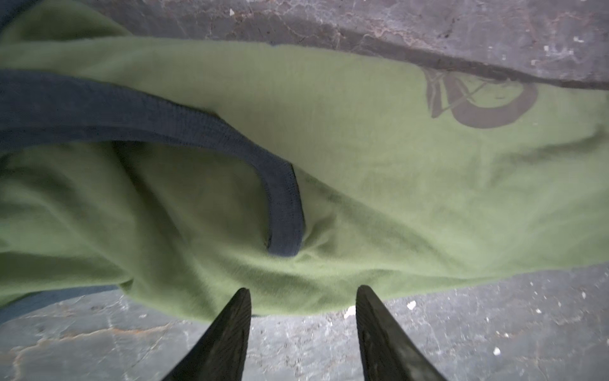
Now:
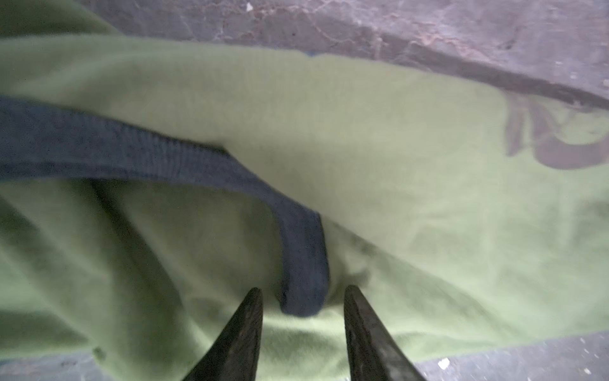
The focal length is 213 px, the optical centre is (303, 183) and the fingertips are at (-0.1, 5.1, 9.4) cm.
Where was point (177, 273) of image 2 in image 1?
[183, 223]
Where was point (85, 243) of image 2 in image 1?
[114, 195]
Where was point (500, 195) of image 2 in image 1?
[430, 148]
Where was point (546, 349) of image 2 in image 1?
[500, 291]
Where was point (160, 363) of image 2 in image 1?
[174, 288]
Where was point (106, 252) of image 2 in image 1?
[129, 203]
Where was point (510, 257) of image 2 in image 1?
[441, 196]
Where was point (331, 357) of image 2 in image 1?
[313, 295]
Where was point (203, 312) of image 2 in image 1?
[205, 254]
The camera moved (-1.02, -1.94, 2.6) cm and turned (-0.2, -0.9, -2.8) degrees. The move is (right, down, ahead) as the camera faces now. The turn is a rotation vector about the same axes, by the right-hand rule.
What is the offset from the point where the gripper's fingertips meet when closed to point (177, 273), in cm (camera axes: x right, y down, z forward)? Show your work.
Match in image 1: (183, 223)
Lens distortion: small
Corrected for the turn = (183, 223) rotated by (0.2, 0.9, 2.8) degrees = (186, 216)
Parallax in y = 216 − 273 = -57 px
Pixels from centre = 216 − 183 = 33 px
Depth = (focal length × move down − pixels from centre × move ahead) ÷ parallax = (213 × (-1.94) − 33 × 2.6) ÷ (-57) = (-413.22 − 85.8) ÷ (-57) = -499.02 ÷ (-57) = 8.8 cm
Right of the camera ≈ -5.2 cm
Down from the camera ≈ 3.5 cm
Offset = (right, down, depth) − fingertips = (-5.2, 3.5, 8.8) − (-0.1, 5.1, 9.4) = (-5.1, -1.6, -0.6) cm
Between the fingers? no
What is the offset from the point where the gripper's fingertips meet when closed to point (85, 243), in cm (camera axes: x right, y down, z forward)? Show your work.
Match in image 1: (114, 195)
Lens distortion: small
Corrected for the turn = (114, 195) rotated by (0.2, 0.9, 2.8) degrees = (120, 185)
Parallax in y = 185 − 243 = -58 px
Pixels from centre = 185 − 183 = 2 px
Depth = (focal length × move down − pixels from centre × move ahead) ÷ parallax = (213 × (-1.94) − 2 × 2.6) ÷ (-58) = (-413.22 − 5.2) ÷ (-58) = -418.42 ÷ (-58) = 7.2 cm
Right of the camera = (x − centre x) × depth ÷ focal length = (85 − 303) × 7.2 ÷ 213 = -7.4 cm
Down from the camera = (y − centre y) × depth ÷ focal length = (243 − 183) × 7.2 ÷ 213 = 2.0 cm
Offset = (right, down, depth) − fingertips = (-7.4, 2.0, 7.2) − (-0.1, 5.1, 9.4) = (-7.3, -3.1, -2.2) cm
Between the fingers? no
